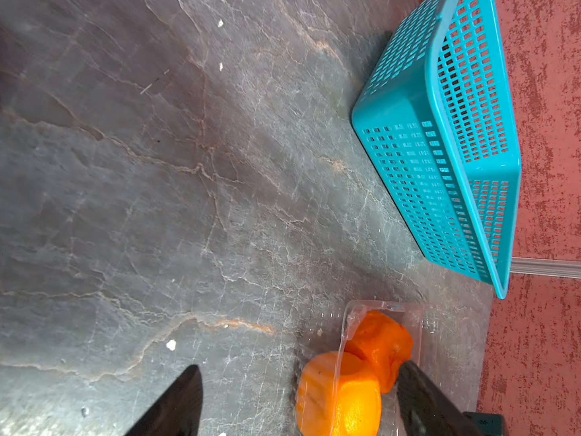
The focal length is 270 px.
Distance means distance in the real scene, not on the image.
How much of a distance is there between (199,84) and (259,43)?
6.8 cm

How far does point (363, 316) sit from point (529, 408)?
2.242 ft

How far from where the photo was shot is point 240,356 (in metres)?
0.20

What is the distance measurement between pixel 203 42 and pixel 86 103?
0.09 metres

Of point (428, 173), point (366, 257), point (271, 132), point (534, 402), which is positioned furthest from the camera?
point (534, 402)

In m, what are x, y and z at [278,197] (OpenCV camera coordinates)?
(-0.010, -0.016, 0.233)

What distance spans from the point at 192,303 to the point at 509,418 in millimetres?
849

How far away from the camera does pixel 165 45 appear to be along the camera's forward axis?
6.87 inches

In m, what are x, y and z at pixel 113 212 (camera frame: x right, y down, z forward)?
(-0.099, -0.003, 0.155)

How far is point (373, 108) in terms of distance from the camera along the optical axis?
0.27 metres

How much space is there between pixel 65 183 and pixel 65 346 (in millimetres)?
78

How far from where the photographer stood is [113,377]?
0.15 m

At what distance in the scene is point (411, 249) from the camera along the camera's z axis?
0.41m

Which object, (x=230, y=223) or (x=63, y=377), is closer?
(x=63, y=377)

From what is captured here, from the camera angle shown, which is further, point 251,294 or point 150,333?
point 251,294

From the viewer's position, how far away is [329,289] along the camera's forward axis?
0.904ft

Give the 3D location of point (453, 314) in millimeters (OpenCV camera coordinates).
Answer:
(332, 183, 525)

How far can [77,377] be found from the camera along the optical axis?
0.14m

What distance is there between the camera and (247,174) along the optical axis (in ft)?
0.70

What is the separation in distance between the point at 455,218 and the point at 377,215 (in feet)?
0.29

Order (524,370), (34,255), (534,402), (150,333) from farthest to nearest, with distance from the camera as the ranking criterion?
(524,370) > (534,402) > (150,333) > (34,255)

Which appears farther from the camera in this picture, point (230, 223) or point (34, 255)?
point (230, 223)

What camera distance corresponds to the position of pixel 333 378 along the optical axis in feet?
0.68
